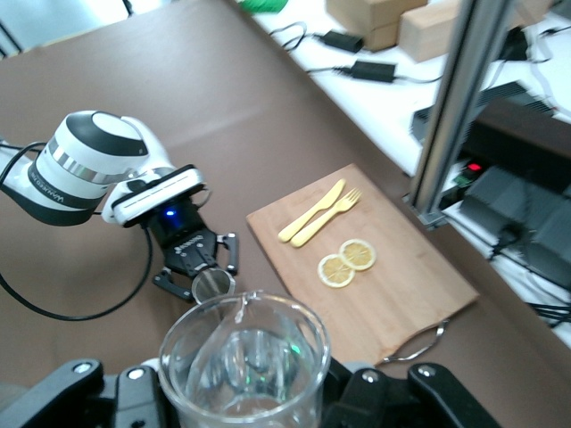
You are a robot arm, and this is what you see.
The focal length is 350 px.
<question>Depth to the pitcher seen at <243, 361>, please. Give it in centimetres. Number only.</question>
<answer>13.4</answer>
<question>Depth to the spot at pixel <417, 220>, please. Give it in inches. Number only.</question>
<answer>24.2</answer>
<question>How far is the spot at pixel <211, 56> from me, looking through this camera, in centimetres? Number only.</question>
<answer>102.6</answer>
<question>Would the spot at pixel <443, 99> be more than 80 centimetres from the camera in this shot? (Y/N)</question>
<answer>N.</answer>
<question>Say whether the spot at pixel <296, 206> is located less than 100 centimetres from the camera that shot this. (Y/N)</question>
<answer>Y.</answer>
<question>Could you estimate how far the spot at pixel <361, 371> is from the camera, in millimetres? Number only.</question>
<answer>114</answer>
